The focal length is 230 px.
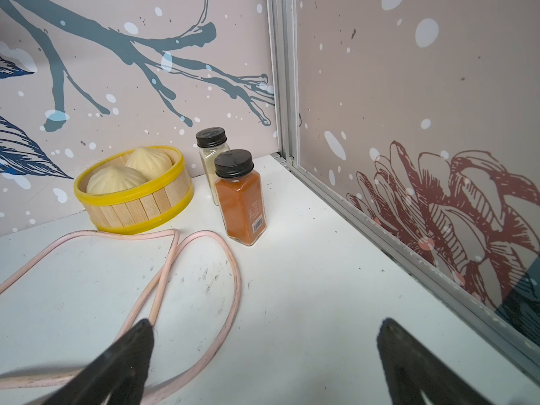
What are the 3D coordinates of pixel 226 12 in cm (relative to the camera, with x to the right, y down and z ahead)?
(-8.2, -32.8, 41.5)

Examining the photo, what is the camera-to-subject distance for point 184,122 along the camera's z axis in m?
0.463

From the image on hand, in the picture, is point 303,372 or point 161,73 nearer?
point 303,372

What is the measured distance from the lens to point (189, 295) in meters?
0.245

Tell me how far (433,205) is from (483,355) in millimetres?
150

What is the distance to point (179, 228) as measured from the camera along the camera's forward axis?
33.2 centimetres

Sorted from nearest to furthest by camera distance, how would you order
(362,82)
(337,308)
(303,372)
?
(303,372), (337,308), (362,82)

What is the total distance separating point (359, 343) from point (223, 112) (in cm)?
45.0

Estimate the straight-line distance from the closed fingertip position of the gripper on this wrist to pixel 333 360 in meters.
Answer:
0.128

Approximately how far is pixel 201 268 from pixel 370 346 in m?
0.188

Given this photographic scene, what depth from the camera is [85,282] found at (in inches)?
10.63

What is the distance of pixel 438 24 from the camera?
22.0 centimetres

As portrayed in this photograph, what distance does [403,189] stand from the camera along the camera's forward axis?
312 millimetres

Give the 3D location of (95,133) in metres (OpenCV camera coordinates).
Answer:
(-0.321, -0.117, 0.406)

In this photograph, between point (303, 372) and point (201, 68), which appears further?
point (201, 68)

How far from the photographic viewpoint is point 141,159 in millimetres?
364

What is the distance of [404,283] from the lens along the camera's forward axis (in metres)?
0.236

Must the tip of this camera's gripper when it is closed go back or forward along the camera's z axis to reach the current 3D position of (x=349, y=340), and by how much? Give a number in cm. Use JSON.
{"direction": "forward", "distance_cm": 10.4}

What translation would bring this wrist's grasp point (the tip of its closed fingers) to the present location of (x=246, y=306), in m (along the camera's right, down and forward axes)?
(-0.022, 0.048, 0.134)

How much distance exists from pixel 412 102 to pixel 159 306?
350mm

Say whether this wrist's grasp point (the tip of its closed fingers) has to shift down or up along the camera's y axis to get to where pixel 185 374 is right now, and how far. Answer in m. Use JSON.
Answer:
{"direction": "down", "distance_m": 0.081}

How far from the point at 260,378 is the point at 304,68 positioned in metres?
0.442

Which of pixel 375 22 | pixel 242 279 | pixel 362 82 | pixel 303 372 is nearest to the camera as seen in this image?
pixel 303 372

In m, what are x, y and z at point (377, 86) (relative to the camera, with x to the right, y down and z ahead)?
(0.139, -0.141, 0.299)

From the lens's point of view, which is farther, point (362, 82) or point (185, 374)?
point (362, 82)

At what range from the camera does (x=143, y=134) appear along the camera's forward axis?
0.440m

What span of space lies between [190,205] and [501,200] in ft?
1.265
